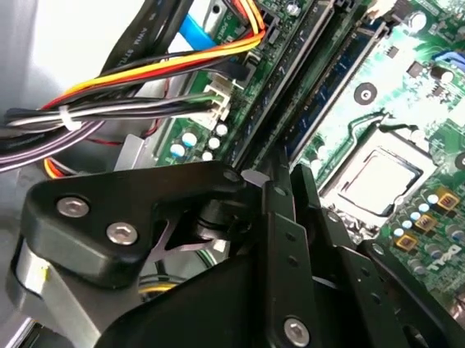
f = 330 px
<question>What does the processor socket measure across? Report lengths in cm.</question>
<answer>5.4 cm</answer>
